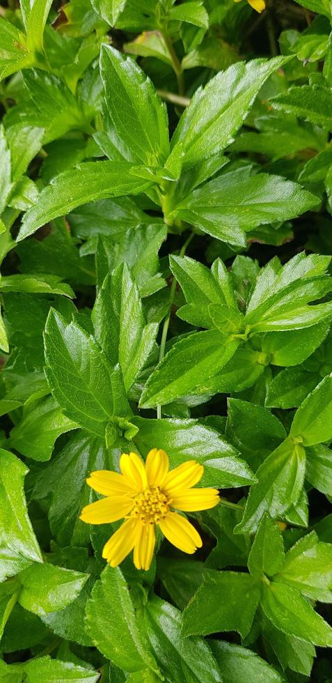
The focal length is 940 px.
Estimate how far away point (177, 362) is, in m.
0.221
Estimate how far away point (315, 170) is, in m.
0.255
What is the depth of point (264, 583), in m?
0.229
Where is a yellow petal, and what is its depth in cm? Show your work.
Pixel: (106, 510)
Edge pixels: (79, 518), (133, 502)
Apparent size = sqrt((133 - 79)^2 + (518 - 502)^2) = 56 px
Actual size: about 1.2 cm
Depth = focal length * actual size / apparent size = 940 * 1.2 / 56 = 20.1 cm
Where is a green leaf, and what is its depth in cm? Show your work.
Pixel: (243, 204)
Edge pixels: (170, 214), (312, 194)
Apparent size = sqrt((312 - 170)^2 + (214 - 194)^2) = 143 px
Actual size: about 3.7 cm
Depth = focal length * actual size / apparent size = 940 * 3.7 / 143 = 24.3 cm
